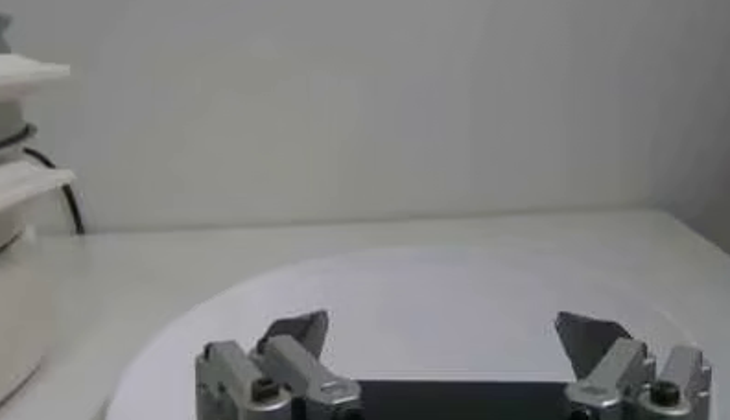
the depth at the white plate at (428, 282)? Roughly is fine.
46 centimeters
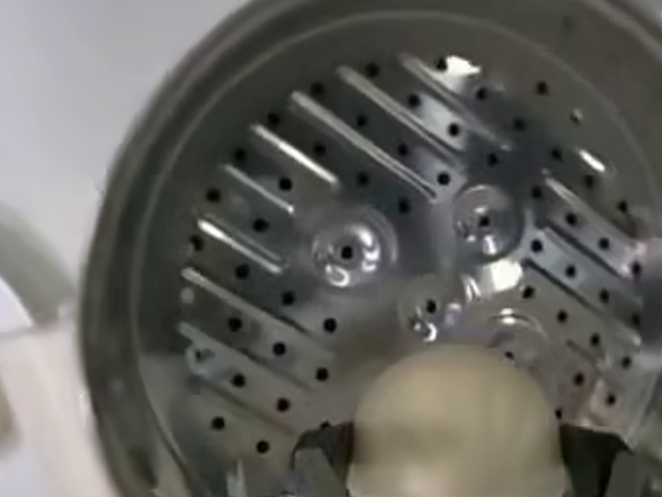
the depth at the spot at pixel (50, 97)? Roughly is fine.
43 centimeters
